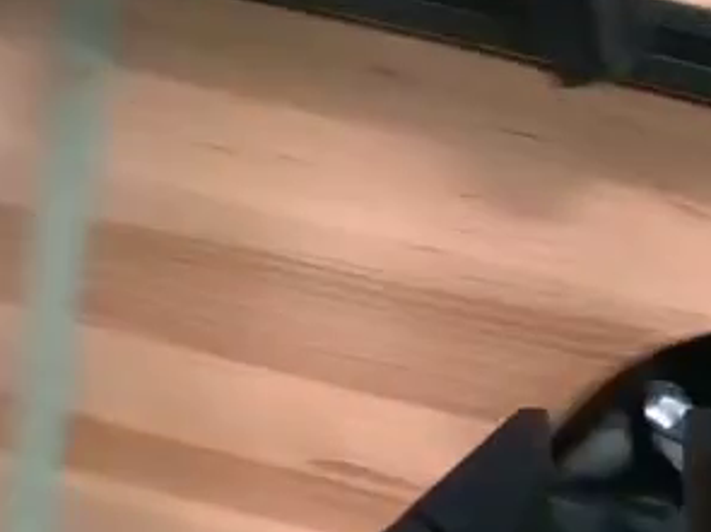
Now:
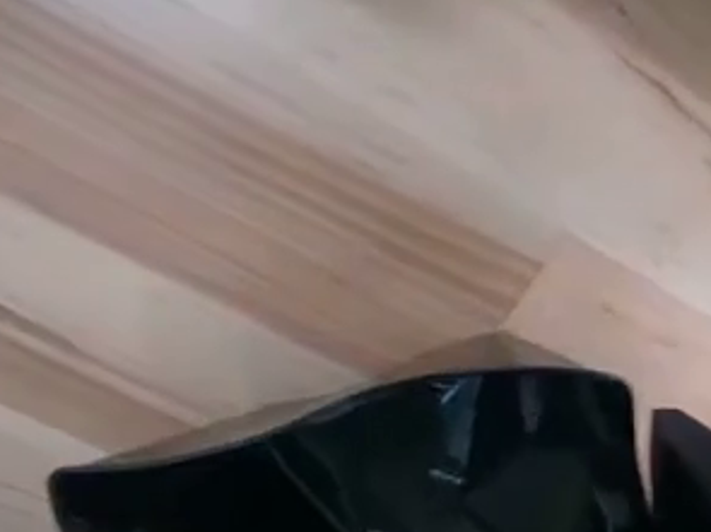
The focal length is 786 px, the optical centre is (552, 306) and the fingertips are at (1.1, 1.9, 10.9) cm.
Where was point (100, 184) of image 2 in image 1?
[407, 366]
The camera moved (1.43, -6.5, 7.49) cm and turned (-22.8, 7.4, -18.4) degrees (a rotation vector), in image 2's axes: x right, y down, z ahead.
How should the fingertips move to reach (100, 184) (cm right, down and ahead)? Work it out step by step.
In image 1: (407, 366)
Lens distortion: small
Without the rotation = (407, 366) rotated by (22.8, -7.4, 18.4) degrees = (327, -28)
Parallax in x = 327 - 100 = 227 px
Pixels from centre = 327 - 552 = -225 px
Depth = (focal length * move right - pixels from centre * move ahead) / parallax = (786 * 1.43 - (-225) * 7.49) / 227 = (1123.98 - (-1685.25)) / 227 = 2809.23 / 227 = 12.4 cm
Right of the camera = (x - centre x) * depth / focal length = (100 - 552) * 12.4 / 786 = -7.1 cm
Down from the camera = (y - centre y) * depth / focal length = (184 - 306) * 12.4 / 786 = -1.9 cm
Offset = (right, down, depth) - fingertips = (-7.1, -1.9, 12.4) - (1.1, 1.9, 10.9) = (-8.2, -3.8, 1.5) cm
Would the fingertips close on that exact spot? no
